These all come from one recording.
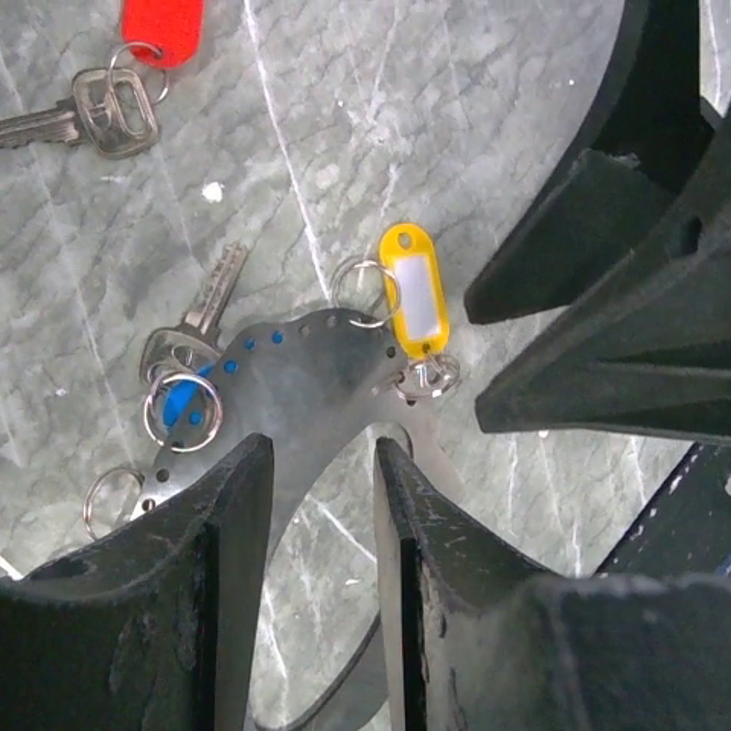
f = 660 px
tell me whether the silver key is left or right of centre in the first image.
left

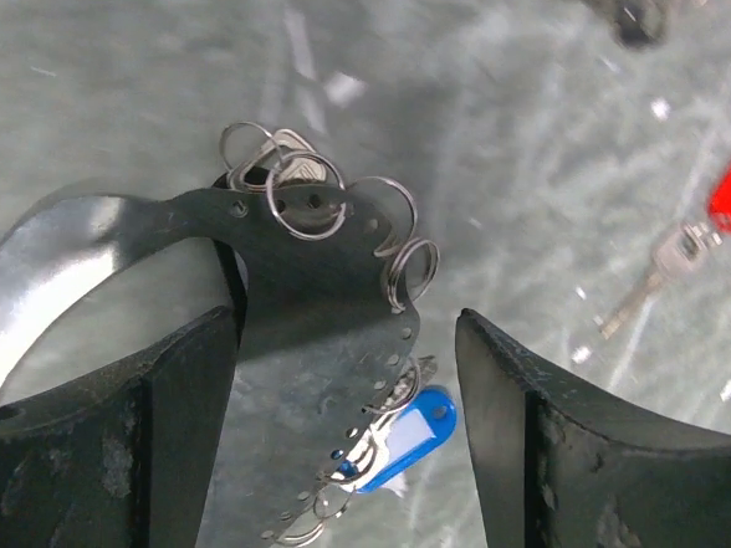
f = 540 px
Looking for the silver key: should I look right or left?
right

